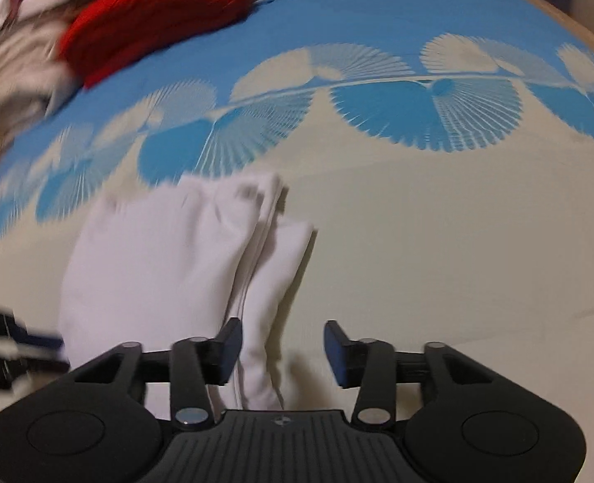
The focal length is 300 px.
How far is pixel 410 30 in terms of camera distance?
0.466m

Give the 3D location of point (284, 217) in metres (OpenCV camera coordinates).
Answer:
(-0.012, -0.022, 0.294)

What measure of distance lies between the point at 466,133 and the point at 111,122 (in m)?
0.648

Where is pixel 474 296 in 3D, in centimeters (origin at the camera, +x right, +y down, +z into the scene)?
(14.0, 4.2, 21.1)

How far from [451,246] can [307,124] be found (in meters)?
0.227

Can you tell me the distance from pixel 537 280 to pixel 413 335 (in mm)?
123

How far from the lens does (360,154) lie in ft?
1.041

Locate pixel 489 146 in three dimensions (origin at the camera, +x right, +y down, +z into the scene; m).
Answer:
(0.215, -0.107, 0.283)

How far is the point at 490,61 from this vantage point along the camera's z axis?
37.0cm

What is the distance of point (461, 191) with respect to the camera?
0.868 feet

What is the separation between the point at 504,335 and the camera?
0.618 ft

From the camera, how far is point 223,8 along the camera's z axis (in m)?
0.639

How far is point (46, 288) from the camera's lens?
33.5 cm

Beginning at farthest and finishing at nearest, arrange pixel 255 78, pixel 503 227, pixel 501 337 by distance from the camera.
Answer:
pixel 255 78 → pixel 503 227 → pixel 501 337

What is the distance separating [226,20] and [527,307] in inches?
35.54

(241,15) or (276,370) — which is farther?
(241,15)

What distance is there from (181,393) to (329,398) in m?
0.166

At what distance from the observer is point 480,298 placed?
210mm

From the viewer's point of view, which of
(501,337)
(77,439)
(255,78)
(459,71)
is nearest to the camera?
(77,439)

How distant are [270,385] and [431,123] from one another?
12.66 inches

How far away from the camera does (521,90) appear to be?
322mm

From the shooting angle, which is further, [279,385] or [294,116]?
[294,116]

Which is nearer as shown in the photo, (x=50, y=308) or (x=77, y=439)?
(x=77, y=439)
